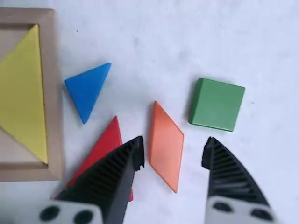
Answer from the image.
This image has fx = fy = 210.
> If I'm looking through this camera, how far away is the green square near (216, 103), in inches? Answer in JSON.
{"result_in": 6.1}
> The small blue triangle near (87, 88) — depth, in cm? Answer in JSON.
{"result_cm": 14.5}
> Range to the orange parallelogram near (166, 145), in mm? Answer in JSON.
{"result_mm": 162}
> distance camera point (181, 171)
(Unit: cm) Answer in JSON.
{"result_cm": 17.1}
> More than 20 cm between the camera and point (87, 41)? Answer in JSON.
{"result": false}
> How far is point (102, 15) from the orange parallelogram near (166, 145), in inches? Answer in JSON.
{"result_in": 4.1}
